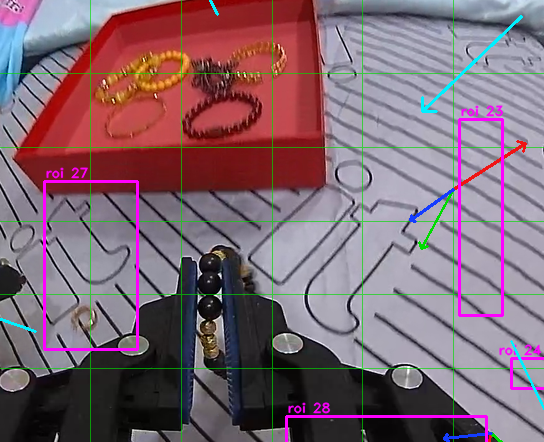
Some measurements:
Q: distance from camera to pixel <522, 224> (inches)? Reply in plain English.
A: 8.7 inches or so.
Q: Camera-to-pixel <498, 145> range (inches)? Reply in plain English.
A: Roughly 10.1 inches from the viewpoint.
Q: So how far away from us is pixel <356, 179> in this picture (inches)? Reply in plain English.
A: About 10.3 inches.
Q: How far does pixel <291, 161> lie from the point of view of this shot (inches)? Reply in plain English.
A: Around 9.4 inches.
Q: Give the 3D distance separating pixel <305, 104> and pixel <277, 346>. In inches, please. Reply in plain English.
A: I'd say 10.2 inches.
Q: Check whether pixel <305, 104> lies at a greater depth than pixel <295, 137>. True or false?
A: True.
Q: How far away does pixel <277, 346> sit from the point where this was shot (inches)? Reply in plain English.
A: It's 3.2 inches away.
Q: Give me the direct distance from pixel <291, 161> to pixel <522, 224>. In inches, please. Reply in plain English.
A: ~6.5 inches
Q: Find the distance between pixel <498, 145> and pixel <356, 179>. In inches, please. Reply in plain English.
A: I'd say 4.8 inches.
